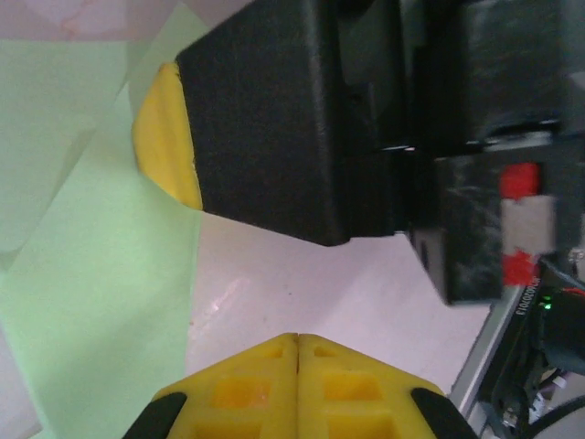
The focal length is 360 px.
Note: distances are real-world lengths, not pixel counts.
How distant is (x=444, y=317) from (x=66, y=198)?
21.6cm

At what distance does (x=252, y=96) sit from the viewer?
7.7 centimetres

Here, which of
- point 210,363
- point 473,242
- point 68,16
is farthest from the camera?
point 210,363

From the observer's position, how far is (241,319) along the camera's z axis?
0.452ft

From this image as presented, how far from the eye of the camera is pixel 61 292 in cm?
10.2

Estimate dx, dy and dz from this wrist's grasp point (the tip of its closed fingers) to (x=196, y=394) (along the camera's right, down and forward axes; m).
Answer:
(-0.019, -0.004, -0.031)

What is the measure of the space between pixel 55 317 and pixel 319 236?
80mm

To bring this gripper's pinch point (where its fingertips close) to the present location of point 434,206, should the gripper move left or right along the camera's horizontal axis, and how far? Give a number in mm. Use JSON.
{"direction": "right", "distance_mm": 21}

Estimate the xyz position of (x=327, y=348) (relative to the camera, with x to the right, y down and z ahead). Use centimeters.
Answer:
(0.8, 2.9, 8.1)

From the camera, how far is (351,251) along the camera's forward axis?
0.570 feet

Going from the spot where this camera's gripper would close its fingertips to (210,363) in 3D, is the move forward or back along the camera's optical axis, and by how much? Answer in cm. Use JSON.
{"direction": "forward", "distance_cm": 3.7}

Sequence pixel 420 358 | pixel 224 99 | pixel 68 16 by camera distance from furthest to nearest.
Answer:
pixel 420 358
pixel 68 16
pixel 224 99

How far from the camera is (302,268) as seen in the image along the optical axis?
0.155m

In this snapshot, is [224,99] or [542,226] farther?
[224,99]

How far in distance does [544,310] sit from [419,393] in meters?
0.302

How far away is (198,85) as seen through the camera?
0.080 meters

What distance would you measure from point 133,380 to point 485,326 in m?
0.246

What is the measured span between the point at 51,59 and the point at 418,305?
202mm

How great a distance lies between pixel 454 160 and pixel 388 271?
146 mm

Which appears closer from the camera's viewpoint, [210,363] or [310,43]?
[310,43]

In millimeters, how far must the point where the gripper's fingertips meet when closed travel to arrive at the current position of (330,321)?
76

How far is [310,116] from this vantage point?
0.075m

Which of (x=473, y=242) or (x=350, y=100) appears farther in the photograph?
(x=350, y=100)

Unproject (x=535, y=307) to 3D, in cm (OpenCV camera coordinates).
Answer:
(20.3, 7.5, 29.9)

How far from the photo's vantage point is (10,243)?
0.309ft

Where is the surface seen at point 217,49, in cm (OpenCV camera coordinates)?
(-1.6, -3.6, 7.7)

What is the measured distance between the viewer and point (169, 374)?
0.398 feet
